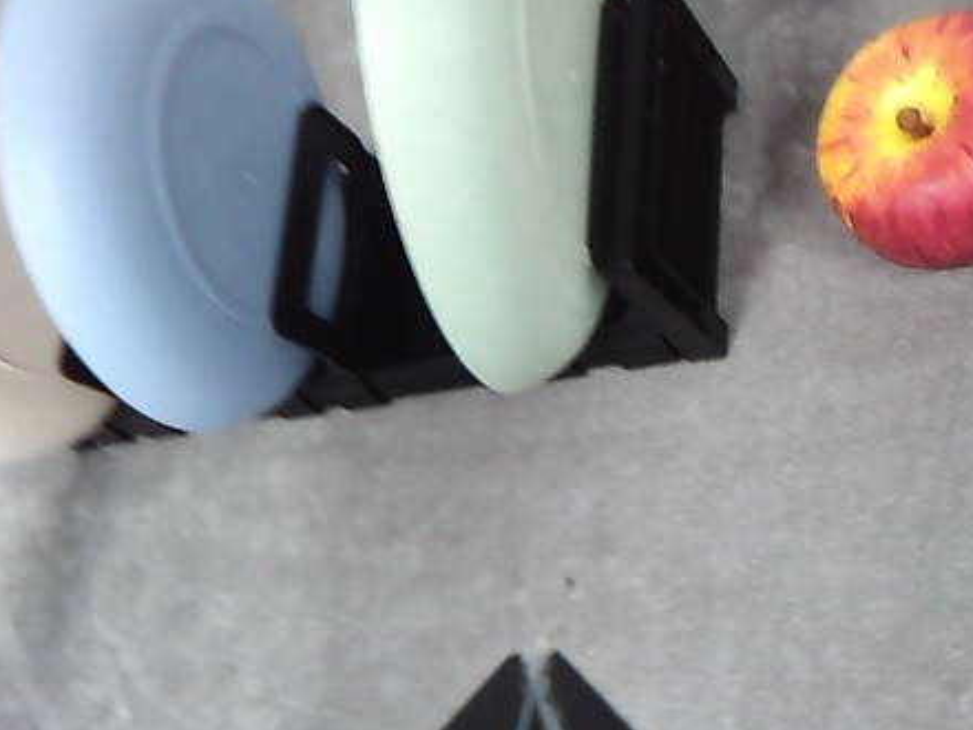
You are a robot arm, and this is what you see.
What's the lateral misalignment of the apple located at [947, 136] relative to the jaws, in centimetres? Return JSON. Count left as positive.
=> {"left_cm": -11.6}
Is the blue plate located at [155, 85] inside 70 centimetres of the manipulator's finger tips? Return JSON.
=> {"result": true}
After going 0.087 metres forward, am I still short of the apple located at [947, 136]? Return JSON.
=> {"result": true}
